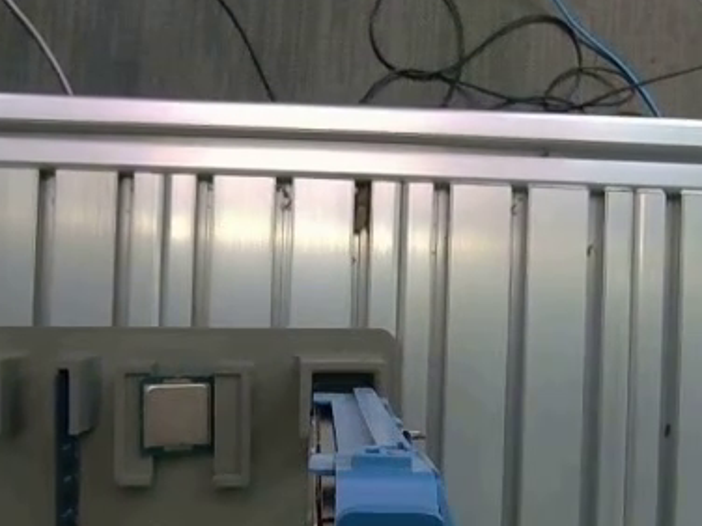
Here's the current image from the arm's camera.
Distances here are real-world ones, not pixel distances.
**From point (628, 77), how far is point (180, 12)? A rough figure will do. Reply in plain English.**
I get 0.8 m.

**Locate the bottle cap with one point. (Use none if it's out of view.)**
none

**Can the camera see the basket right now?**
no

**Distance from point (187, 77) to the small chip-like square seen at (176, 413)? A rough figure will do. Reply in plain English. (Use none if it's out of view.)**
I'd say 1.0 m.

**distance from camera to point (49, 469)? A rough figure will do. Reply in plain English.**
0.4 m, roughly.

